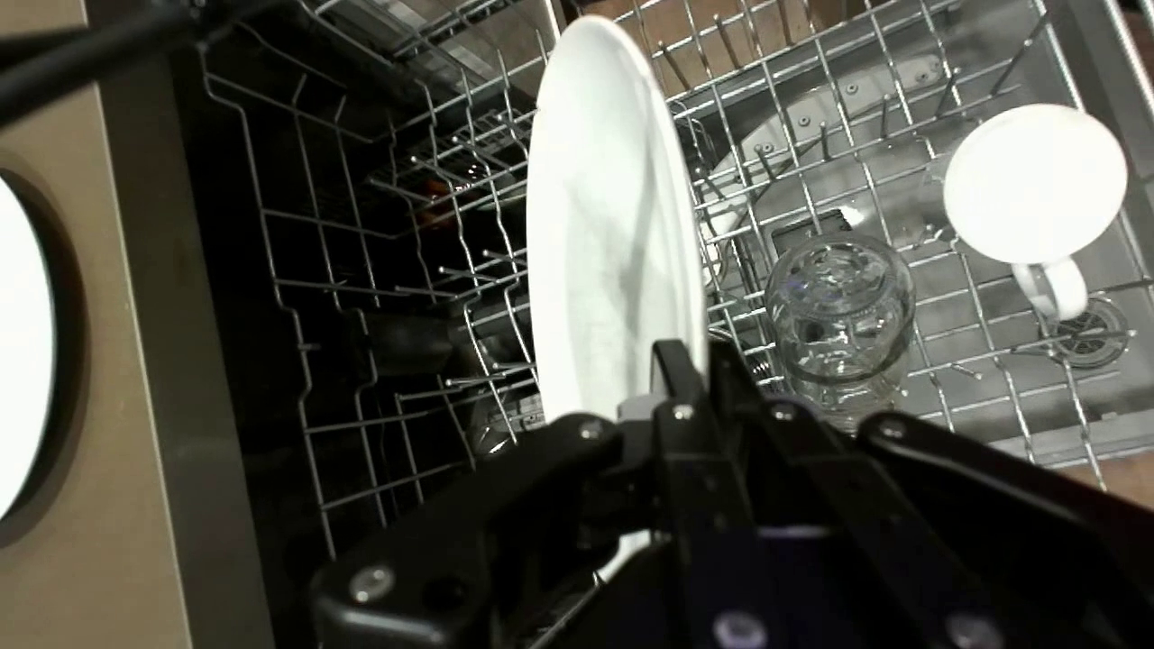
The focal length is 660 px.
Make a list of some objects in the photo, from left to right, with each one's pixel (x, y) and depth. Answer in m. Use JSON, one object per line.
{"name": "dishwasher", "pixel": [358, 169], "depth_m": 0.625}
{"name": "clear glass jar", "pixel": [840, 306], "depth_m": 0.349}
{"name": "white mug", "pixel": [1031, 187], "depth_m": 0.336}

